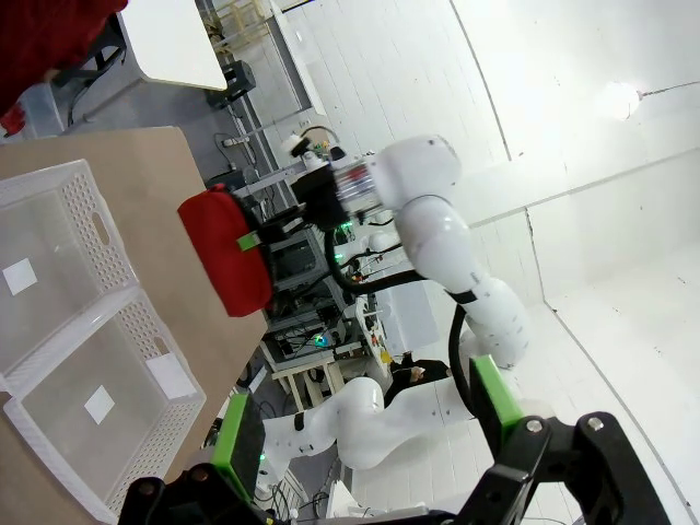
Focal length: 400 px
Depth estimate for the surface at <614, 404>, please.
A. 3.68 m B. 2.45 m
B. 2.45 m
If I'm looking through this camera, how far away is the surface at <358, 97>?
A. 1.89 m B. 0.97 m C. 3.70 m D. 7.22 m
C. 3.70 m
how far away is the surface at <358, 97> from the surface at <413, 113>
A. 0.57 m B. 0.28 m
A. 0.57 m
